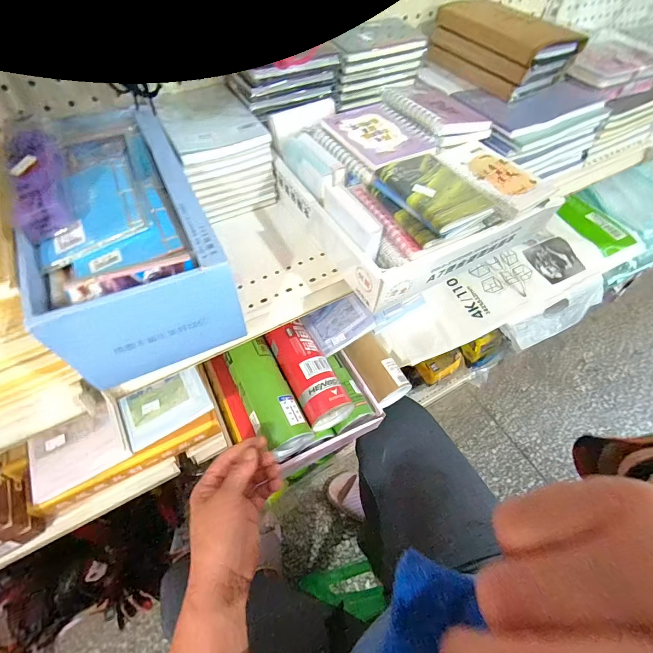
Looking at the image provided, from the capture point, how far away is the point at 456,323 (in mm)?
603

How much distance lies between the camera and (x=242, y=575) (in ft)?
1.02

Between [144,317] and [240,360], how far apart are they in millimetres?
211

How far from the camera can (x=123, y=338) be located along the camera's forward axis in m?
0.27

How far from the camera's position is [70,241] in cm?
28.5

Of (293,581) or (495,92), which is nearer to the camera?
(495,92)

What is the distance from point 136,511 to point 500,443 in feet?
3.25

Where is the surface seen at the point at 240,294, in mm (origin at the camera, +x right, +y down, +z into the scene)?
(-93, -35, 377)

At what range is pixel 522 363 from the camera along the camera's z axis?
3.977 feet

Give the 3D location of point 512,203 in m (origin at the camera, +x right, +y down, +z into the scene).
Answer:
(0.186, -0.123, 0.342)

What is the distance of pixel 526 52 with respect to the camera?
42.8 centimetres

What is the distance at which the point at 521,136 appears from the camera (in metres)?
0.42

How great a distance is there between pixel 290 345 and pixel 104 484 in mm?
300

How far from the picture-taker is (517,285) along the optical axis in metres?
0.62

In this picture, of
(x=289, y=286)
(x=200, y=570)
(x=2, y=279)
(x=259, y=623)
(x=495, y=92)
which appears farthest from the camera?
(x=259, y=623)

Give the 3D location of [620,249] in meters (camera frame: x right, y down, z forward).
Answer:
(0.593, -0.155, 0.690)

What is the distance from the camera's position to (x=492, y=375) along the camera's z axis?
1.17 metres

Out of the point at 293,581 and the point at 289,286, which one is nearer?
the point at 289,286

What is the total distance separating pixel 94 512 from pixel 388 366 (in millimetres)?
459

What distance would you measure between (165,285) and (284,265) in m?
0.17

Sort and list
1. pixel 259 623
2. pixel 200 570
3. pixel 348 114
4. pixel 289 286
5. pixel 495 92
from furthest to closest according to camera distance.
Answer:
pixel 259 623
pixel 495 92
pixel 348 114
pixel 289 286
pixel 200 570

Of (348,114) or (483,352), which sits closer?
(348,114)

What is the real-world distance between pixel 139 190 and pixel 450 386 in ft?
3.20
